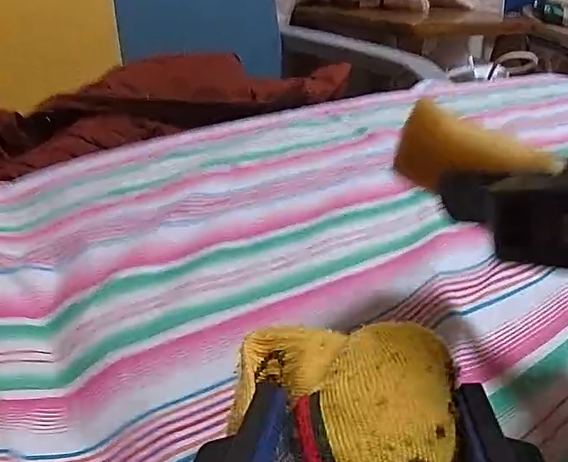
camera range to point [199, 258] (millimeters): 317
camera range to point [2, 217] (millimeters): 378
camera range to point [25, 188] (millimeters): 428
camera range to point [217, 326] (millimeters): 261
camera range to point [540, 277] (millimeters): 283
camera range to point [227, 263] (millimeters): 312
